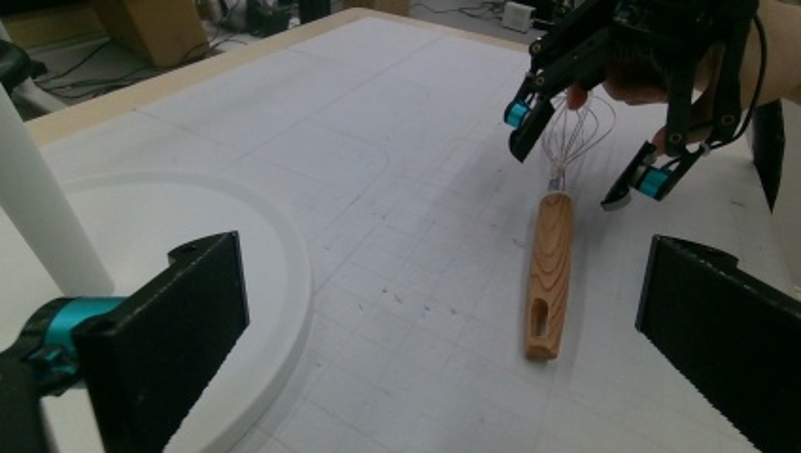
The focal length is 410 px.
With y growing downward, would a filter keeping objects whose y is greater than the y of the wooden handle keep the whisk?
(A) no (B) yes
(A)
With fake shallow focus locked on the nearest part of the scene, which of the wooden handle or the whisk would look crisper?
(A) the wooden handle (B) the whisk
(A)
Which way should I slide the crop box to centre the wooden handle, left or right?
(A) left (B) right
(B)
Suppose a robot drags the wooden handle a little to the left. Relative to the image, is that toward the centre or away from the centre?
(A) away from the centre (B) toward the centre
(B)
